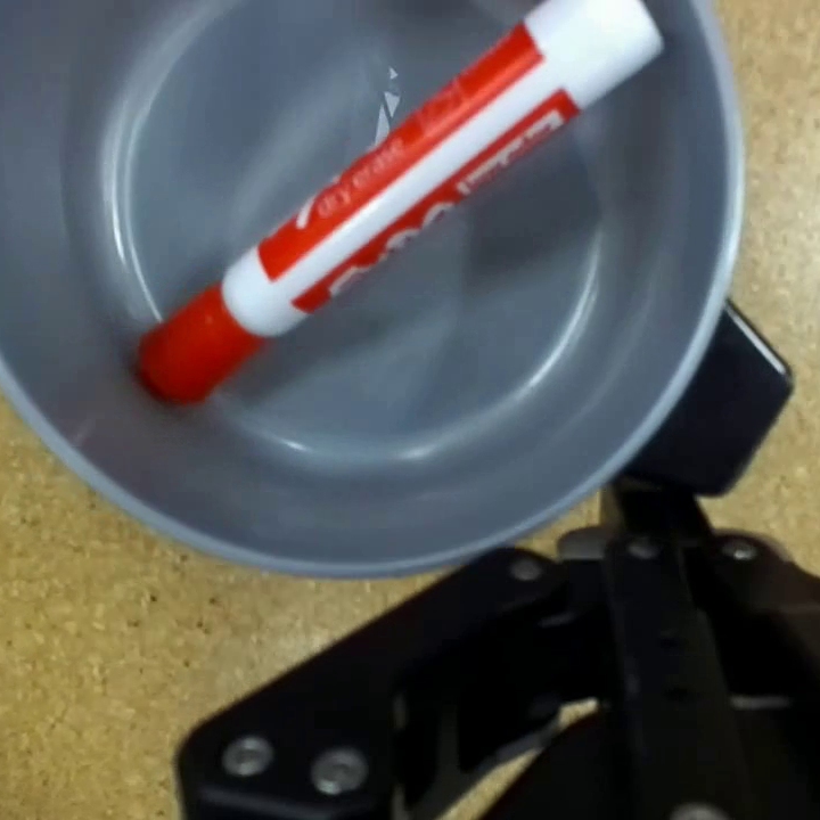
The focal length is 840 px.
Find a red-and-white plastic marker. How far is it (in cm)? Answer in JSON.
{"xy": [580, 47], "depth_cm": 11.8}
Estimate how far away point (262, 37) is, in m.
0.174
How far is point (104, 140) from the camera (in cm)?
17.0
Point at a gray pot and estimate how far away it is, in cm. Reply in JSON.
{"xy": [139, 121], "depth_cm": 17.3}
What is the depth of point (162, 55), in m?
0.169
